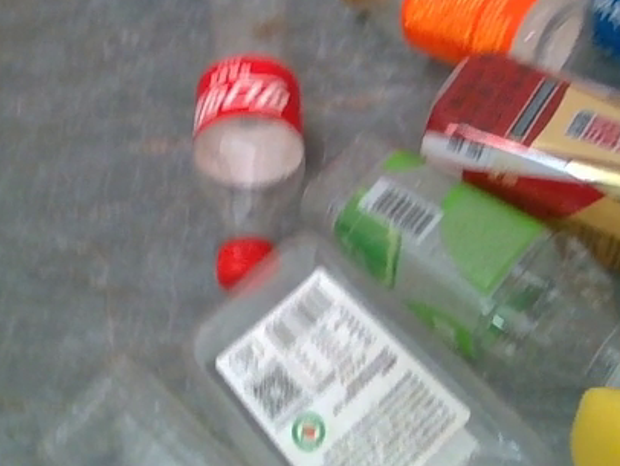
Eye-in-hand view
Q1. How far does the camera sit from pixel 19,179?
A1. 42.1cm

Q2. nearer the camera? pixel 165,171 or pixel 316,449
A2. pixel 316,449

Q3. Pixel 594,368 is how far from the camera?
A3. 22.2cm

